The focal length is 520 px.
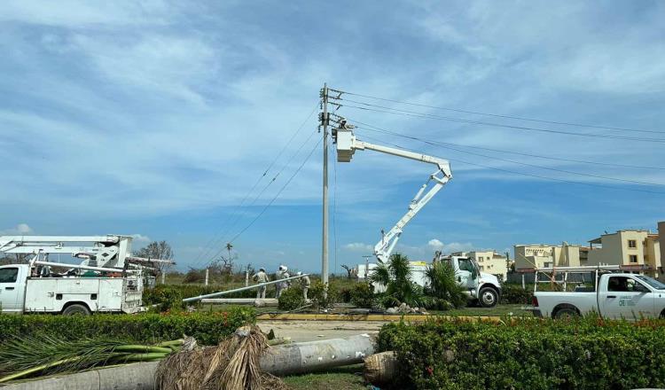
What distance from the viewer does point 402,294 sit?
19.2 metres

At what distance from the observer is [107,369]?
693 cm

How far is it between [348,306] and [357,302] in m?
1.01

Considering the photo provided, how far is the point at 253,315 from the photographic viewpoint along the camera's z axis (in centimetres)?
930

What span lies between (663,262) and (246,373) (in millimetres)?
39937

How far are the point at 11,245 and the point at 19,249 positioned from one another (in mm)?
420

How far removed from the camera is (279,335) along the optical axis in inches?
532

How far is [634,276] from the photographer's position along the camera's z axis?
48.6 ft

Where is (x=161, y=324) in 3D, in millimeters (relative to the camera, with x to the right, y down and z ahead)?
(-2951, 2246, 9008)

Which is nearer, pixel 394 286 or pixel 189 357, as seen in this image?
pixel 189 357

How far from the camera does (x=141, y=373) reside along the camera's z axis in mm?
6953

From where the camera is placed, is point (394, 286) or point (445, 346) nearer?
point (445, 346)

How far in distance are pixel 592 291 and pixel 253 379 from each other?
40.3 feet

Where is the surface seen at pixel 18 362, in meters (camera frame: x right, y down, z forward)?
(-4.30, 2.28, 7.12)

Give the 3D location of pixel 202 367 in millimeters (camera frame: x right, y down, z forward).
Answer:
(-1701, 2259, 6824)

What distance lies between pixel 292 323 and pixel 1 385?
36.3 ft

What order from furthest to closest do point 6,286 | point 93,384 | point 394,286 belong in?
point 394,286 > point 6,286 > point 93,384

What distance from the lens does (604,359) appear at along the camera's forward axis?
6973mm

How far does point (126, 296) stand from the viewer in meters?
14.9

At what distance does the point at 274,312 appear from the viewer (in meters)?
18.7

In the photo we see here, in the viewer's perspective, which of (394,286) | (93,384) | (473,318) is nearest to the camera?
(93,384)

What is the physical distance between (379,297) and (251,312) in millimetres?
10832

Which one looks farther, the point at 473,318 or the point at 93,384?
the point at 473,318
